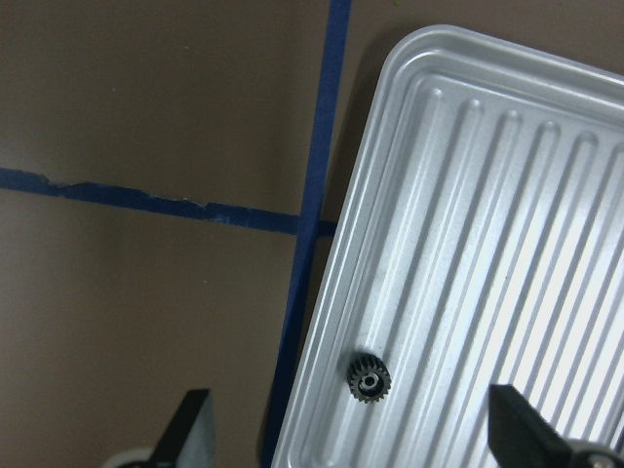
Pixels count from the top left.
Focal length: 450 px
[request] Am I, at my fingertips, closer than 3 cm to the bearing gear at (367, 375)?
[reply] no
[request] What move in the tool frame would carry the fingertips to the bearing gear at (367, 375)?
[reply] right 1.5 cm, down 2.2 cm and forward 6.8 cm
